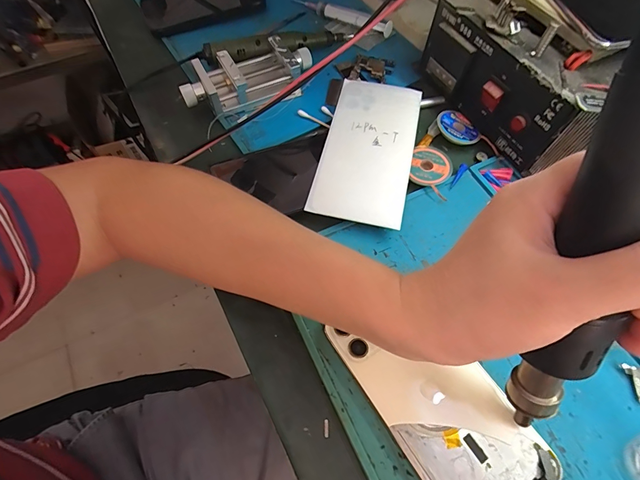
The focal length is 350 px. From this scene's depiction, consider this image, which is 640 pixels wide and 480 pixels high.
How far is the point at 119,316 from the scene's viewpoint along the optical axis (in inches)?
39.80

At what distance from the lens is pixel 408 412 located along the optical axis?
227 millimetres

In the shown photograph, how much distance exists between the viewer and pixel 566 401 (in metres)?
0.238

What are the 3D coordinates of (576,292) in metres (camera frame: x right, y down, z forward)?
(0.094, 0.019, 0.128)

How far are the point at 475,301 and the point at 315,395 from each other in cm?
14.0

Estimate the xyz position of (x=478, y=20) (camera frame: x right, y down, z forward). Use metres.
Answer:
(0.136, -0.189, 0.300)

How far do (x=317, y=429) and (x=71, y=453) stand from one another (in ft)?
1.006

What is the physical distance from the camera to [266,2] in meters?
0.443

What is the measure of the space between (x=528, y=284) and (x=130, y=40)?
492 millimetres

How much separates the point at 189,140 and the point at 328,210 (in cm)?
17.5

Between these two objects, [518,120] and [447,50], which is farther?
[447,50]

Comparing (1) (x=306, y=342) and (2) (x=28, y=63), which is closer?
(1) (x=306, y=342)

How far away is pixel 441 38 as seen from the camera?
1.103 feet

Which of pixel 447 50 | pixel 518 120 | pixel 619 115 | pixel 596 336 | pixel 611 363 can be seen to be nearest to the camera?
pixel 619 115

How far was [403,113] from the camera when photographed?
33.3 cm

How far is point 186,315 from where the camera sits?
1.044m

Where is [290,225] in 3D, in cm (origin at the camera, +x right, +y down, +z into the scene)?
(-1.8, -0.9, 20.8)

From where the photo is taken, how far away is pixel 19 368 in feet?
3.020

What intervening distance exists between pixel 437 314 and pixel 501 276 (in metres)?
0.032

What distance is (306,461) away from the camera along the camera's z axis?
220mm

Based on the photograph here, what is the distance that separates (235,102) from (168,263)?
194 millimetres

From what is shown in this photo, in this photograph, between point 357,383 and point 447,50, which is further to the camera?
point 447,50

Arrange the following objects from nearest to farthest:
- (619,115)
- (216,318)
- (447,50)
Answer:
1. (619,115)
2. (447,50)
3. (216,318)
